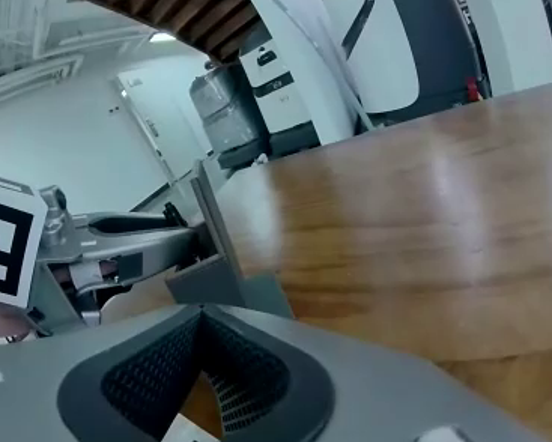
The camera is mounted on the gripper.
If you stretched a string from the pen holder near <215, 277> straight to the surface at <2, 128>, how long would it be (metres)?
~3.40 m
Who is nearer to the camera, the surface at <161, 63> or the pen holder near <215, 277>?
The pen holder near <215, 277>
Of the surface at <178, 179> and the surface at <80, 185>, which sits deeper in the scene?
The surface at <178, 179>
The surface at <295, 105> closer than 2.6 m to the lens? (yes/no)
Yes
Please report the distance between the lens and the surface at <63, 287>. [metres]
~0.11 m
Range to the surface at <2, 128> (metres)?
~1.24 m
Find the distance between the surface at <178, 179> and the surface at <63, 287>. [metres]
~3.61 m
